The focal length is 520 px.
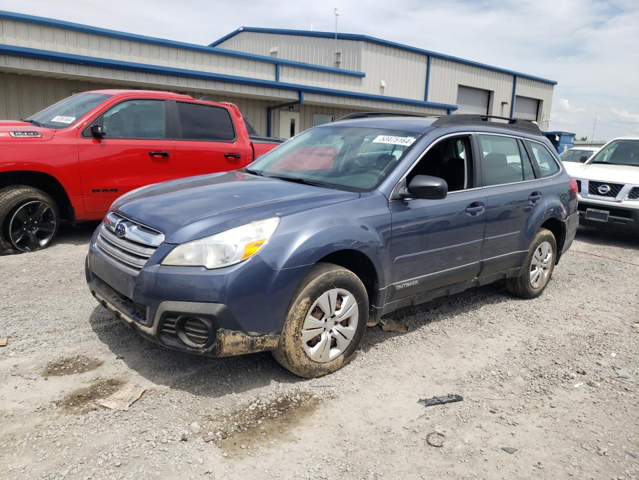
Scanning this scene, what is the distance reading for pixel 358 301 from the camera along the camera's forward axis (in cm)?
361

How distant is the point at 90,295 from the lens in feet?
15.9

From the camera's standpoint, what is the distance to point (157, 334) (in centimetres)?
309

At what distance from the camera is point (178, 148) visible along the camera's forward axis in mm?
7141

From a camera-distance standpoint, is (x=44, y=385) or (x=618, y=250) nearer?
(x=44, y=385)

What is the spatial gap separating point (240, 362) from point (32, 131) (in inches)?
163

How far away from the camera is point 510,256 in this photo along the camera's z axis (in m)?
5.00

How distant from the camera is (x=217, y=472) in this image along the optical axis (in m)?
2.54

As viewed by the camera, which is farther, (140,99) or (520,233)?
(140,99)

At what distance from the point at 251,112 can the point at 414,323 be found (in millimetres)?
12533

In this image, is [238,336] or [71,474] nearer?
[71,474]

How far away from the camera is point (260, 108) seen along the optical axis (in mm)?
16219

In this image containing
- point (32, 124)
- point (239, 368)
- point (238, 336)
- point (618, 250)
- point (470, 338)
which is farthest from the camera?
point (618, 250)

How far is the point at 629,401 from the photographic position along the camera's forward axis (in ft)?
11.6

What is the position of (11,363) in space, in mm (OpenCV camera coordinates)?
(-2047, 819, 3482)

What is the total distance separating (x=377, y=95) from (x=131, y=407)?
16255 millimetres

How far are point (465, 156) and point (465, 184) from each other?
27cm

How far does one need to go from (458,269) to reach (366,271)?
3.43ft

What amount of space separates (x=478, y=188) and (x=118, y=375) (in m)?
3.21

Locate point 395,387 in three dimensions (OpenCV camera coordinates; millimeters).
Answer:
(508, 992, 3520)

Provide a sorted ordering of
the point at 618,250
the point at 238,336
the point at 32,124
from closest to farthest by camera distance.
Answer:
1. the point at 238,336
2. the point at 32,124
3. the point at 618,250

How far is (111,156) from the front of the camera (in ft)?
21.3

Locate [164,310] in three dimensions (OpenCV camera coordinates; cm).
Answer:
(-89, 41, 301)
